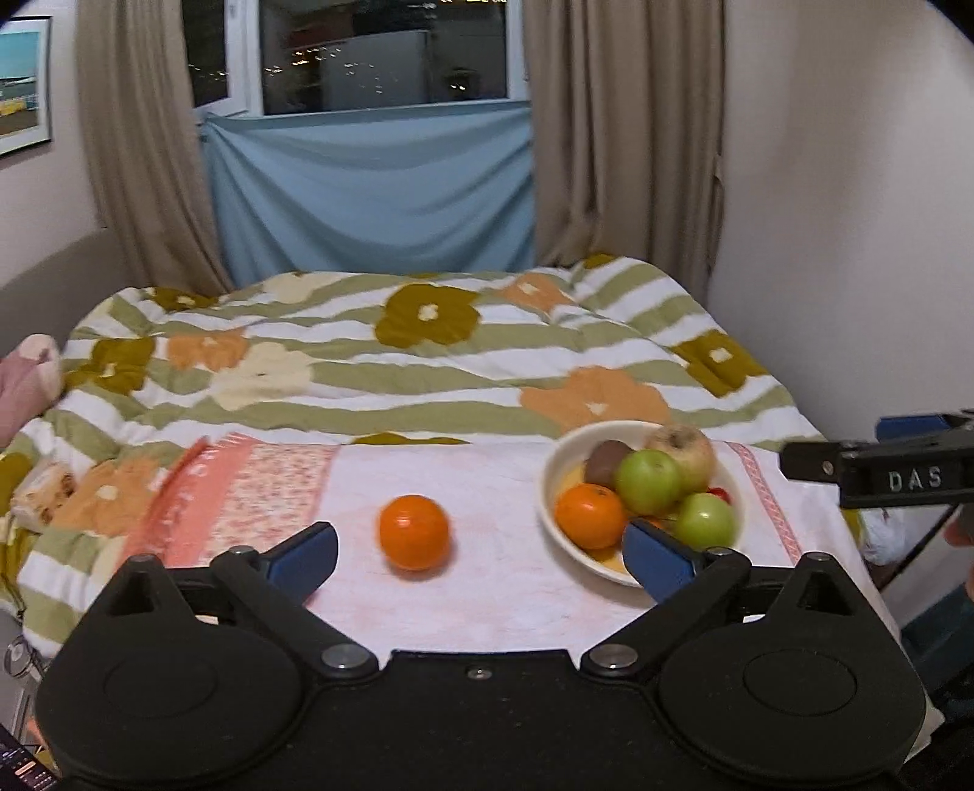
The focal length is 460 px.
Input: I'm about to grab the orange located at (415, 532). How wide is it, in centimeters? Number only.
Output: 6.0
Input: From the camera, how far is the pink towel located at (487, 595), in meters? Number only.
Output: 0.343
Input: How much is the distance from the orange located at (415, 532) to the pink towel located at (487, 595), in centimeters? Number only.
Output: 7.7
